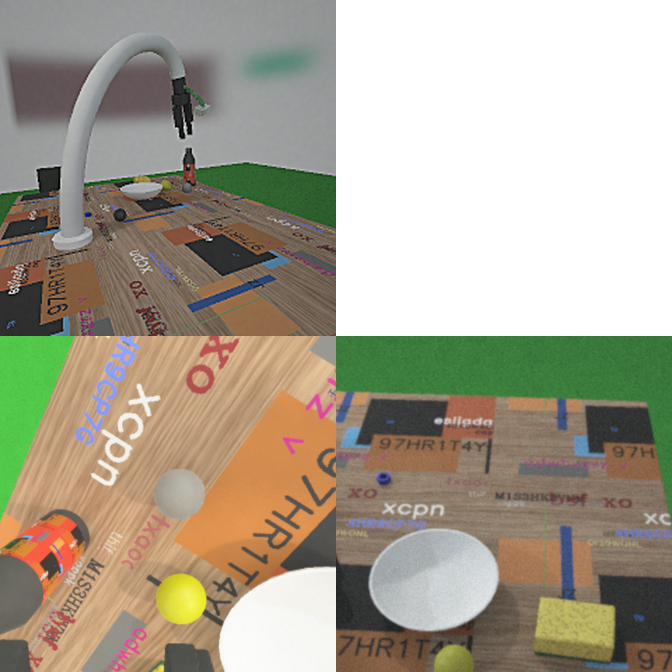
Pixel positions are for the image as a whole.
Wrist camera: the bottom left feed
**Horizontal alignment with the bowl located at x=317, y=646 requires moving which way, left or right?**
right

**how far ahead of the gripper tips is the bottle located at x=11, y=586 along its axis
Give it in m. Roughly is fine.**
about 0.12 metres

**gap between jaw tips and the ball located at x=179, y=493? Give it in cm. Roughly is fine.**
about 18 centimetres

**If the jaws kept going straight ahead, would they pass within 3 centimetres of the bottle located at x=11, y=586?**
no

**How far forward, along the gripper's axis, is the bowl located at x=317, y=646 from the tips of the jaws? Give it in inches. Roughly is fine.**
about 7 inches

